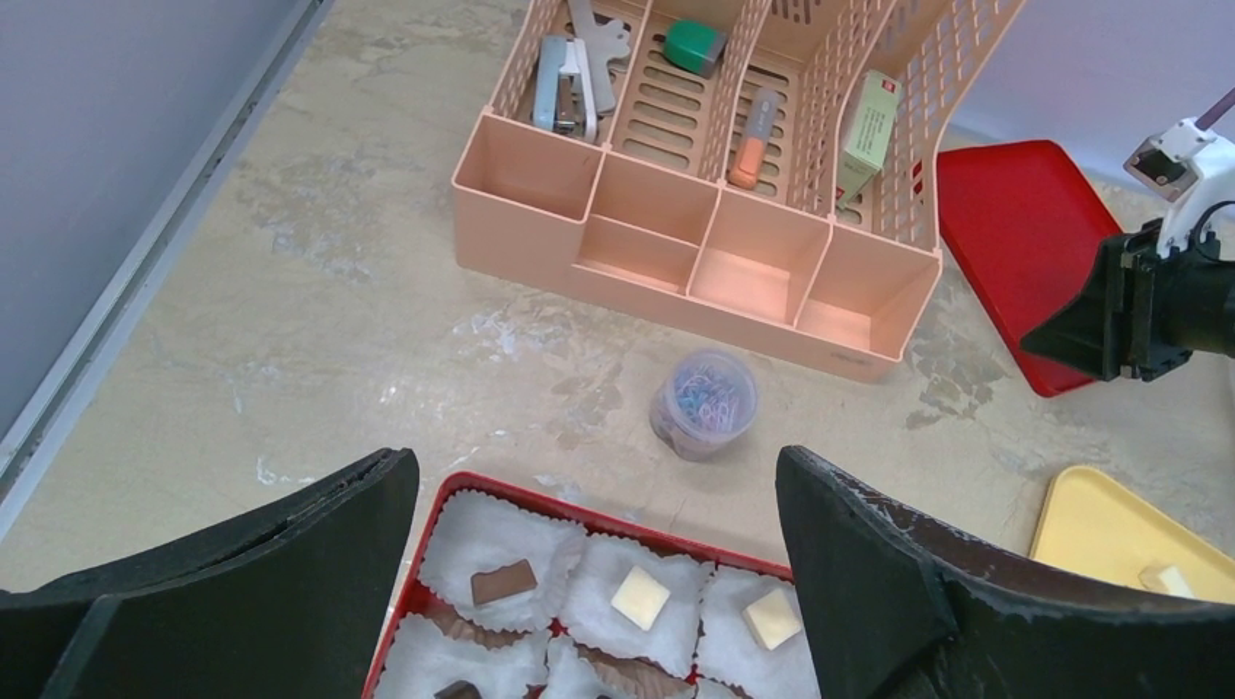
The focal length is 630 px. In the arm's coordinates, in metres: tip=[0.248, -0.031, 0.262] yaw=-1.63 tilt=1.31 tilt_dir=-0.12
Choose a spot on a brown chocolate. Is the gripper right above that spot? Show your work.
Brown chocolate: at (500, 583)
Going straight down, the gripper lands at: (530, 583)
Offset right in the picture ≈ -0.016 m
Offset up in the picture ≈ 0.000 m
Picture right, in the arm's axes = (cos(yaw), sin(yaw)) = (cos(-1.63), sin(-1.63)) = (-0.059, -0.998)
Picture up, in the arm's axes = (-sin(yaw), cos(yaw)) = (0.998, -0.059)
Move = offset right × picture right + offset up × picture up = -0.016 × (-0.059, -0.998) + 0.000 × (0.998, -0.059) = (0.001, 0.016) m
Target = tip + move = (0.248, -0.031) + (0.001, 0.016) = (0.249, -0.015) m
Distance to move = √(0.001² + 0.016²) = 0.016 m
Lined up (within 0.02 m)? 0.016 < 0.02, so yes
